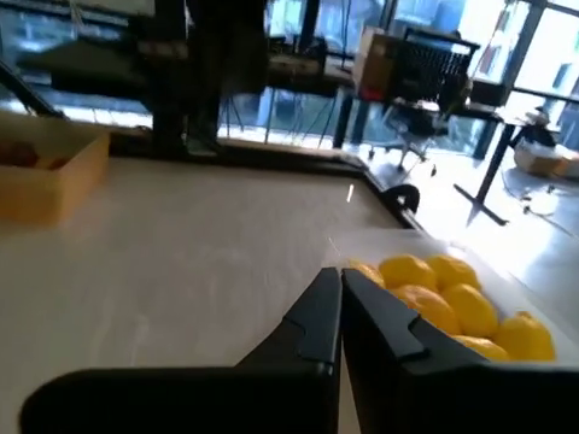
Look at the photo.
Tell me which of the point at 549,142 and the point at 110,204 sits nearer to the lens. The point at 110,204.
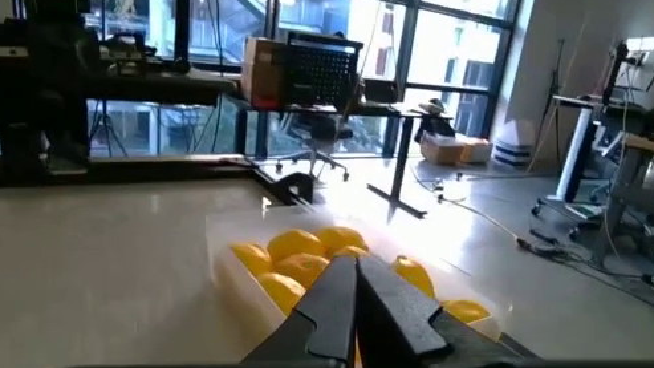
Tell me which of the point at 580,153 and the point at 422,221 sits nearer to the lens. The point at 422,221.
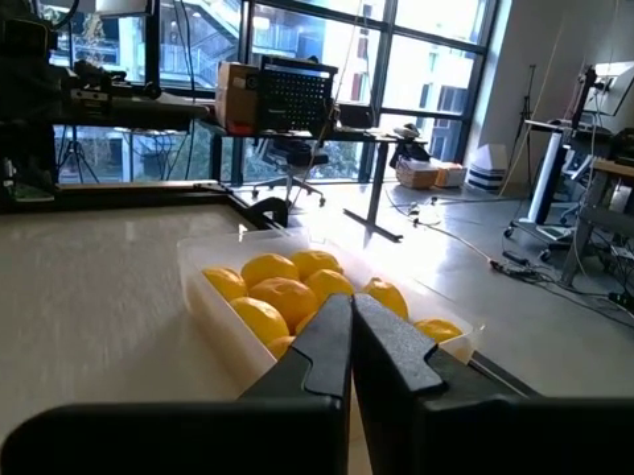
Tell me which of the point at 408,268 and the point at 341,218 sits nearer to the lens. The point at 408,268.
